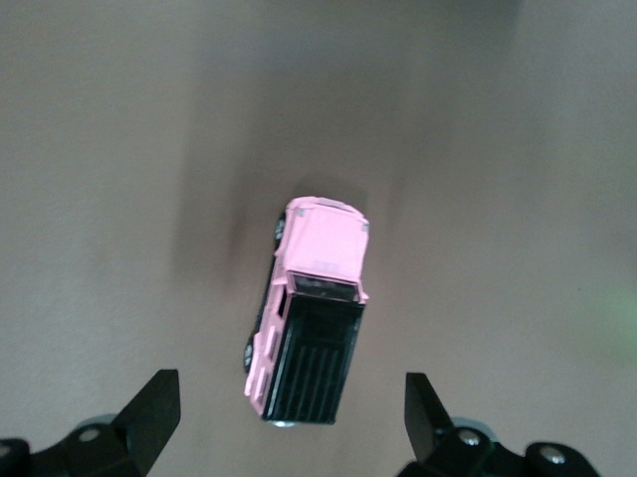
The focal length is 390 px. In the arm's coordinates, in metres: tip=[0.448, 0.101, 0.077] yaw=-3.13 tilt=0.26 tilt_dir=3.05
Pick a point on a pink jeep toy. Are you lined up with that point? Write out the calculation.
Pink jeep toy: at (311, 318)
Going straight down, the gripper lands at: (281, 345)
Gap right in the picture ~ 0.015 m
Gap up in the picture ~ 0.013 m
Picture right, in the arm's axes = (cos(yaw), sin(yaw)) = (cos(-3.13), sin(-3.13)) = (-1.000, -0.012)
Picture up, in the arm's axes = (-sin(yaw), cos(yaw)) = (0.012, -1.000)
Move = gap right * picture right + gap up * picture up = 0.015 * (-1.000, -0.012) + 0.013 * (0.012, -1.000) = (-0.015, -0.013) m
Goal = tip + move = (0.448, 0.101) + (-0.015, -0.013) = (0.433, 0.088) m
Distance to move = sqrt((-0.015)**2 + (-0.013)**2) = 0.01985 m
Lined up (within 0.02 m)? 0.01985 < 0.02, so yes
